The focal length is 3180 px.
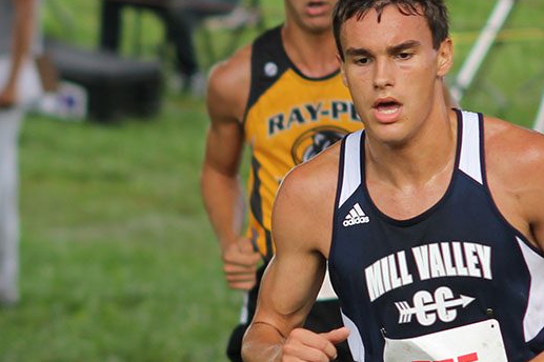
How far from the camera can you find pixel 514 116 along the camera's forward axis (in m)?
15.0

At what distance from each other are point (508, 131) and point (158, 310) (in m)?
12.0

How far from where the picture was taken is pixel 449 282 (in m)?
6.96

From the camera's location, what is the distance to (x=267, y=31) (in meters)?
10.2

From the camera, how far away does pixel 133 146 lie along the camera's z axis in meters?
27.9

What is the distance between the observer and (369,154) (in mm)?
7295

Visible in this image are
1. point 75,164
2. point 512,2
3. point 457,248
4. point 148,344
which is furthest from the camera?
point 75,164

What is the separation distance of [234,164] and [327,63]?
95cm

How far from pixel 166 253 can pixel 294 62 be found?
12.4 m

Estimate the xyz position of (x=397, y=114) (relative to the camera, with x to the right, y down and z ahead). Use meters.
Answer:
(0.27, -0.14, 6.90)

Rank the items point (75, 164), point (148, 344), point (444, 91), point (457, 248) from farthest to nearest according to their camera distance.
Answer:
point (75, 164)
point (148, 344)
point (444, 91)
point (457, 248)

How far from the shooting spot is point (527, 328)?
703 centimetres

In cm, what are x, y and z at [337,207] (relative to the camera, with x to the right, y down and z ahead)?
(15, 6, 720)

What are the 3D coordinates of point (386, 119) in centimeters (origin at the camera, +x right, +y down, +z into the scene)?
(25, -13, 689)

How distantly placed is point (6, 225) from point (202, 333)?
1.98m

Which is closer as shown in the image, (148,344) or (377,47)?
(377,47)

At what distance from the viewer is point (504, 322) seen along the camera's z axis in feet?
22.9

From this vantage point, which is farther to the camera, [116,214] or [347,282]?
[116,214]

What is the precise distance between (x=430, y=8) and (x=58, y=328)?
38.2ft

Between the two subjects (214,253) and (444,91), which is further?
(214,253)

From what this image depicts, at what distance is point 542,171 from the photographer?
6808 millimetres

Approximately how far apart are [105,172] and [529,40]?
10.0 m

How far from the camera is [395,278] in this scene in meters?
7.04
